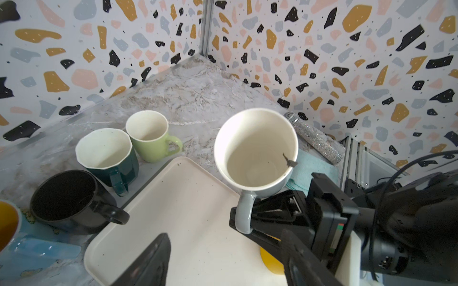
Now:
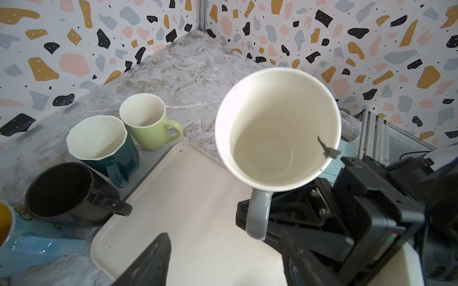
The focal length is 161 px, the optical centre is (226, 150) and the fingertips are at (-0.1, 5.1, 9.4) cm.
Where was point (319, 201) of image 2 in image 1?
[294, 206]
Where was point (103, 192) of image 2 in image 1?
[104, 200]
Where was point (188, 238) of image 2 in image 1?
[180, 249]
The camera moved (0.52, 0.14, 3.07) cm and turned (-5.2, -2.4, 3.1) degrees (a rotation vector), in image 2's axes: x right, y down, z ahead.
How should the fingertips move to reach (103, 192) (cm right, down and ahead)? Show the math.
Match in image 1: (104, 200)
Lens distortion: small
Without the rotation = (104, 200) rotated by (5.2, 2.4, -3.1) degrees = (119, 189)
Disparity in x = 119 - 103 = 16 px
Pixels from centre = 119 - 226 = -107 px
Depth = (focal length * move right - pixels from centre * move ahead) / disparity = (161 * 0.52 - (-107) * 3.07) / 16 = (83.72 - (-328.49)) / 16 = 412.21 / 16 = 25.8 cm
Right of the camera: about -19.7 cm
Down from the camera: about 6.3 cm
From the fingertips = (right, down, depth) - fingertips = (-19.7, 6.3, 25.8) - (-0.1, 5.1, 9.4) = (-19.6, 1.2, 16.4) cm
If I closed now, would that point be between the fingertips? no
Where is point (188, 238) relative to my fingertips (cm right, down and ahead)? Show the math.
Match in image 1: (180, 249)
Lens distortion: small
Without the rotation = (180, 249) rotated by (5.2, 2.4, -3.1) degrees = (194, 231)
Disparity in y = 231 - 238 = -7 px, too small to triangulate
Depth by eye: about 31.4 cm
Right of the camera: about -7.4 cm
Down from the camera: about 16.0 cm
From the fingertips = (right, down, depth) - fingertips = (-7.4, 16.0, 31.4) - (-0.1, 5.1, 9.4) = (-7.3, 10.9, 22.0) cm
If I closed now, would that point be between the fingertips? no
